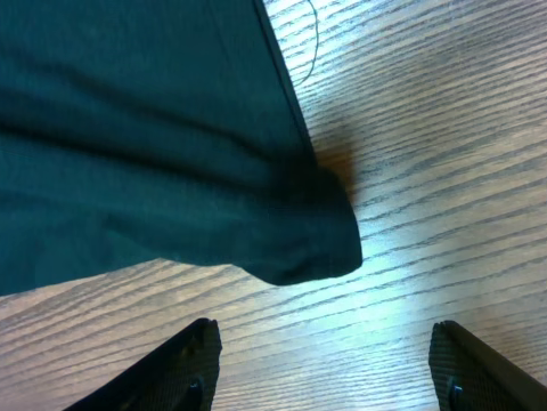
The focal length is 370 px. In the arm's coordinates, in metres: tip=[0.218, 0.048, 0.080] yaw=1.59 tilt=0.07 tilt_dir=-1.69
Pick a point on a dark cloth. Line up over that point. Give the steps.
Dark cloth: at (138, 155)
Where the gripper would land: (337, 204)
Offset right in the image ≈ -0.093 m
Offset up in the image ≈ 0.021 m
Image right, in the arm's axes = (cos(yaw), sin(yaw)) = (cos(1.59), sin(1.59)) = (-0.019, 1.000)
Image up, in the arm's axes = (-sin(yaw), cos(yaw)) = (-1.000, -0.019)
Move = offset right * image right + offset up * image up = -0.093 * (-0.019, 1.000) + 0.021 * (-1.000, -0.019) = (-0.019, -0.093) m
Target = tip + move = (0.218, 0.048) + (-0.019, -0.093) = (0.199, -0.045) m
Length of the move = sqrt((-0.019)^2 + (-0.093)^2) = 0.095 m
Lined up before moving (within 0.02 m)? 0.095 >= 0.02, so no
